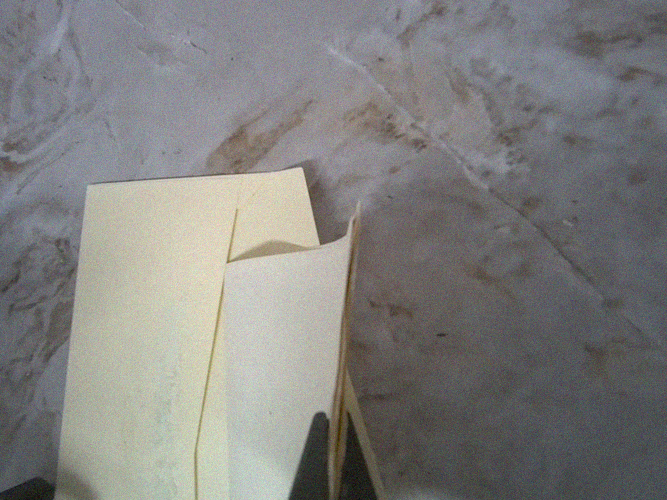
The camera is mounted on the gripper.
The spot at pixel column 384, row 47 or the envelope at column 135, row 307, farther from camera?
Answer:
The envelope at column 135, row 307.
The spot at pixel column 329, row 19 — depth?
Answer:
~13.9 cm.
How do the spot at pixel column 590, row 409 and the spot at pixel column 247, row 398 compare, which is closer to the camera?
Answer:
The spot at pixel column 590, row 409.
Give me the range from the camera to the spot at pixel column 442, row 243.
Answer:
~11.7 cm.
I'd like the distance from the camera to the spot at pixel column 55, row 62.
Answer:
~19.1 cm.
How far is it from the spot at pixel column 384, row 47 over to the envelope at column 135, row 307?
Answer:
~15.6 cm.
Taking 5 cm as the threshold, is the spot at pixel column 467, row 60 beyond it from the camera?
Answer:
Yes.
